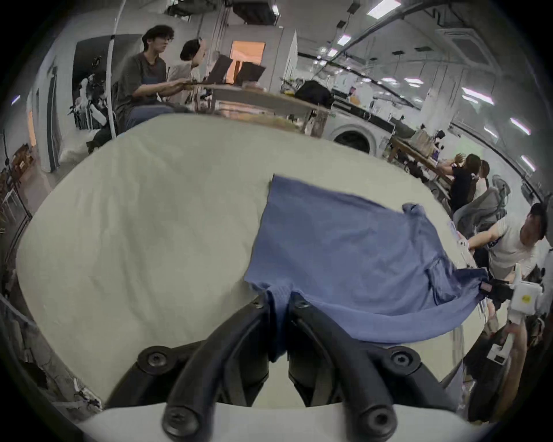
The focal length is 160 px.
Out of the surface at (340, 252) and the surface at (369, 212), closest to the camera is the surface at (340, 252).
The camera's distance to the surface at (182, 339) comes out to 144 mm.
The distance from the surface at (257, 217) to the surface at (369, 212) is 296 mm.
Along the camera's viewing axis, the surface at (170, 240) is 227 mm out.
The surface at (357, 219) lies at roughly 364 mm from the camera.
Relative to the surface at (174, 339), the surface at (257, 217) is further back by 163 mm.
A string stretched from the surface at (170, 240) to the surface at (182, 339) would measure 151 mm.
